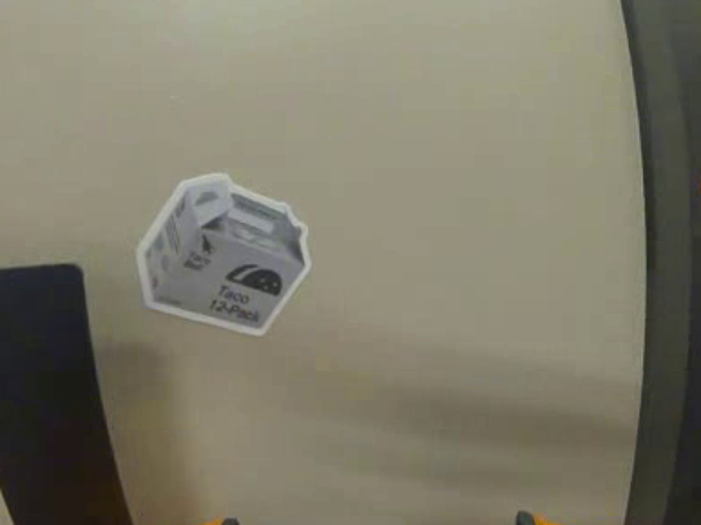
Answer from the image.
The spot at (332, 462) sits 9.4in from the camera.
The z-distance from the camera to the spot at (287, 183) is 8.9in.
The image puts the spot at (502, 439) at a depth of 9.1in.
The depth at the spot at (681, 377) is 8.6in.
From the look of it, the spot at (633, 254) is 8.5in from the camera.
The depth of the spot at (582, 9) is 8.2in.
From the look of it, the spot at (482, 189) is 8.7in from the camera.
